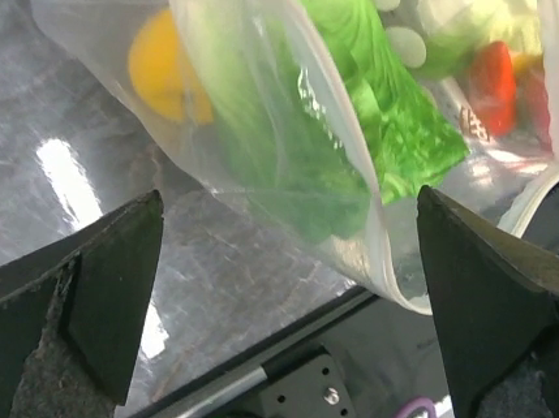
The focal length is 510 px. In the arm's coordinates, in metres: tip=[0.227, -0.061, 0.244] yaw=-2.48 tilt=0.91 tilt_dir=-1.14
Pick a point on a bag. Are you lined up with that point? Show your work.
Bag: pixel (340, 18)
Going straight down, the gripper lands at: (200, 163)
Error right in the image ≈ 0.037 m
Error up in the image ≈ 0.067 m
Image right, in the arm's axes = (cos(yaw), sin(yaw)) = (cos(-2.48), sin(-2.48)) = (-0.789, -0.614)
Image up, in the arm's axes = (-sin(yaw), cos(yaw)) = (0.614, -0.789)
Move = error right × image right + error up × image up = 0.037 × (-0.789, -0.614) + 0.067 × (0.614, -0.789) = (0.012, -0.076) m
Target = tip + move = (0.227, -0.061) + (0.012, -0.076) = (0.239, -0.137) m
Distance to move = √(0.012² + (-0.076)²) = 0.077 m
Lined up (within 0.02 m)? 0.077 ≥ 0.02, so no
